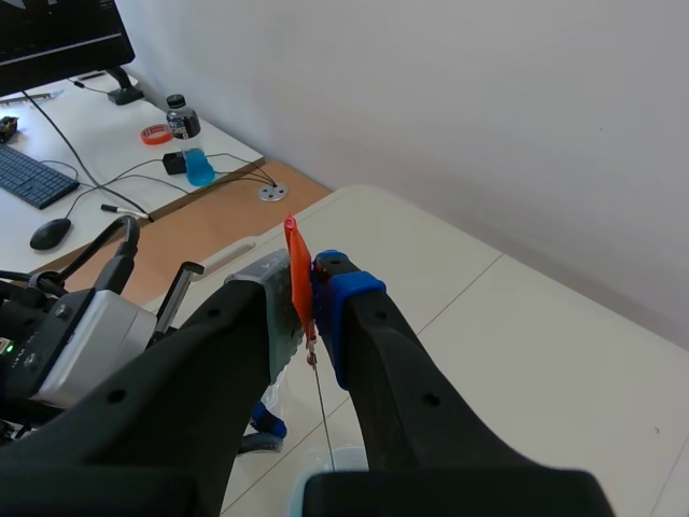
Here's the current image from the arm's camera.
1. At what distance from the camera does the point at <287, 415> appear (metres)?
0.427 metres.
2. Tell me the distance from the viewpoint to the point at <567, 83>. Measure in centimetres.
53.1 centimetres.
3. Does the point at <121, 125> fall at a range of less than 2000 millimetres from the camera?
Yes.
